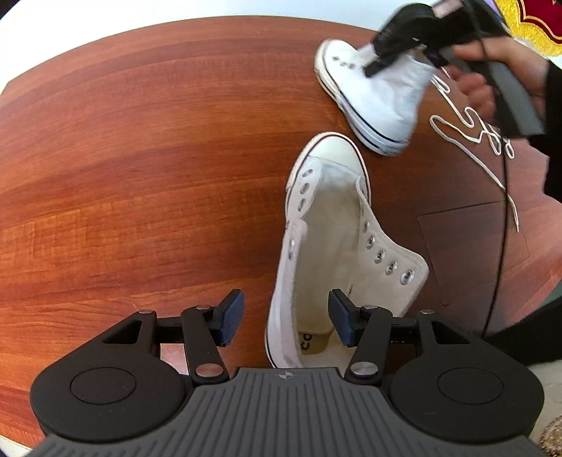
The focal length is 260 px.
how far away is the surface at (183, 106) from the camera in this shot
284 millimeters
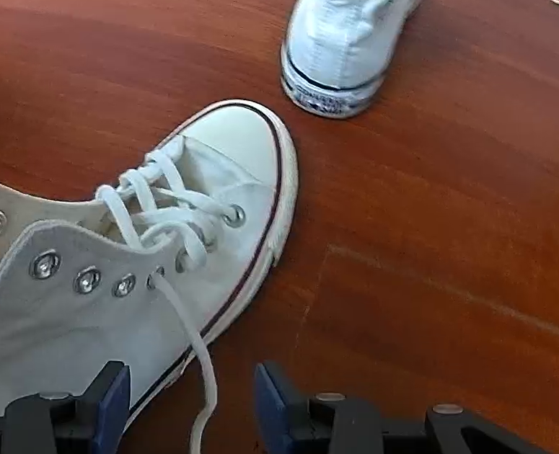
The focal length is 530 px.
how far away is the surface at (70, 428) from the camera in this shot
93 millimeters
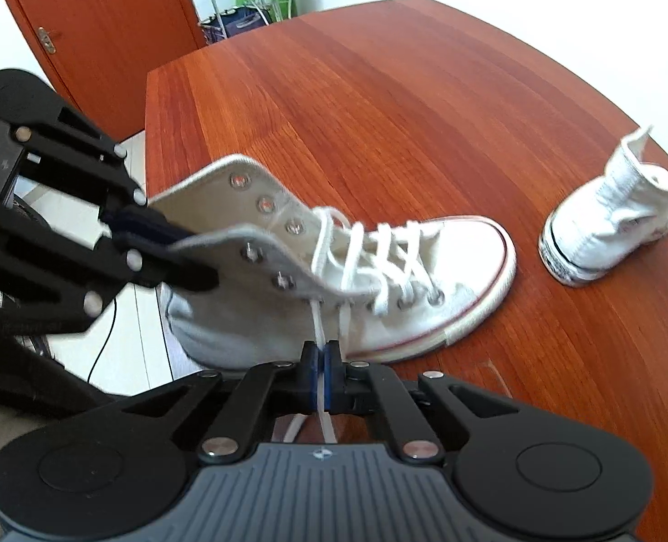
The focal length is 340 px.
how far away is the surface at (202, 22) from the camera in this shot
1378 millimeters
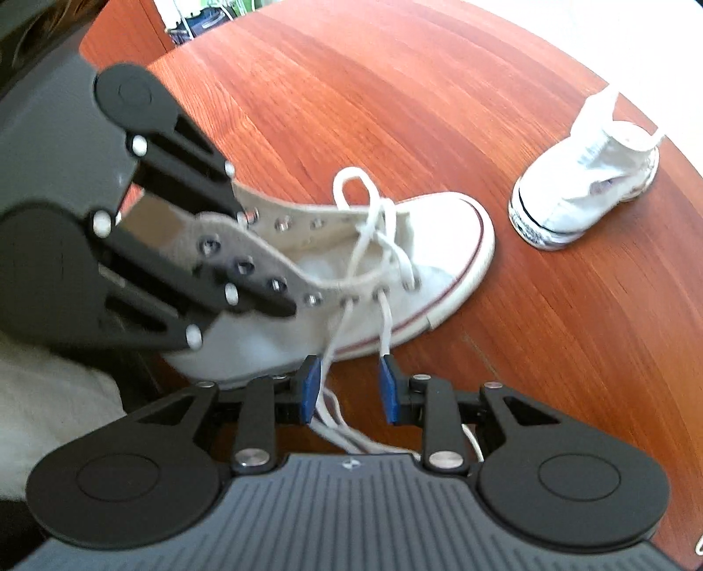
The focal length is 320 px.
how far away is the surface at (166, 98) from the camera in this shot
112 millimeters
